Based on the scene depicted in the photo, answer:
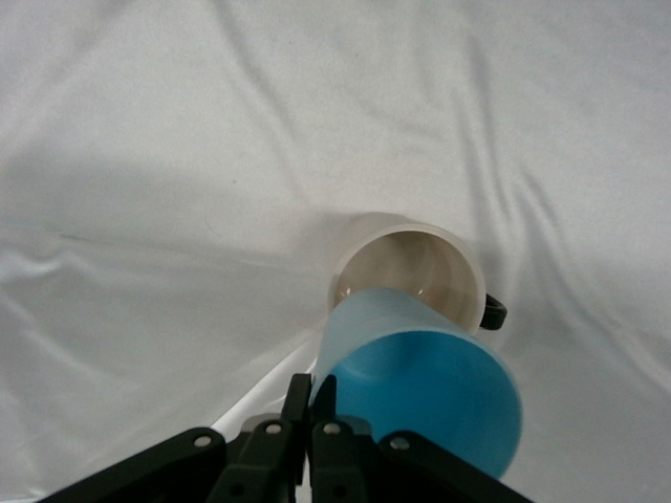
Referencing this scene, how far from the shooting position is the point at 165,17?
27.0cm

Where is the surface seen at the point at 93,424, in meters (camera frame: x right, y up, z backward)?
(-0.202, -0.139, -0.332)

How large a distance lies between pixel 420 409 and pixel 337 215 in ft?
0.518

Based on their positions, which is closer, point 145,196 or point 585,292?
point 145,196

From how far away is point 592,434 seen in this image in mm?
367

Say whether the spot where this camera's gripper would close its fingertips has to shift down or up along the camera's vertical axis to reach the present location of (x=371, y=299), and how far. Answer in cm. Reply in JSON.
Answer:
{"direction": "up", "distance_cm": 4.1}

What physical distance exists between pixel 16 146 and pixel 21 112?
0.077 ft

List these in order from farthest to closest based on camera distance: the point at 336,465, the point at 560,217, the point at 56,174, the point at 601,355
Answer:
the point at 601,355
the point at 560,217
the point at 56,174
the point at 336,465

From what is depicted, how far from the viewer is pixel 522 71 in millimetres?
294

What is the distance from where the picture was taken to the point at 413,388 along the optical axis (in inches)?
8.25

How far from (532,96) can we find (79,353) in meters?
0.398

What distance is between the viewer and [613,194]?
1.045 feet

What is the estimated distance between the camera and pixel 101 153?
286 millimetres

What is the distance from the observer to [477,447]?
0.161 meters

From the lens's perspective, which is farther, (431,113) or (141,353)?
(141,353)

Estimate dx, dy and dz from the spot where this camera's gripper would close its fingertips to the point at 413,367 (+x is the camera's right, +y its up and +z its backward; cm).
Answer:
(5.1, 0.2, -5.4)

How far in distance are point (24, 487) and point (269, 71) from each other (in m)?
0.393

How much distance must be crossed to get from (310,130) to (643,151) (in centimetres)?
25.7

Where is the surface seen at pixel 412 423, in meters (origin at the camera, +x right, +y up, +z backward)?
(0.035, -0.080, -0.193)

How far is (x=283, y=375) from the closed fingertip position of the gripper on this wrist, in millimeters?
176

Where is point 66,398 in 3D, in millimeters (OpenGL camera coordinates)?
(-220, -115, -325)

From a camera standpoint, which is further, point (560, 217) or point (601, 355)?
point (601, 355)

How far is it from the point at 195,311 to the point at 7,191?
15.6 centimetres

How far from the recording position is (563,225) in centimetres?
32.2

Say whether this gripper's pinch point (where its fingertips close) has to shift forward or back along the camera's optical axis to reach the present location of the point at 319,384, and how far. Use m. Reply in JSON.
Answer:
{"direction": "back", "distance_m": 0.020}

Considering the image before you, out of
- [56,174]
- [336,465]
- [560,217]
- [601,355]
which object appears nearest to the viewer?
[336,465]

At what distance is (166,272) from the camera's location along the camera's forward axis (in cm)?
30.8
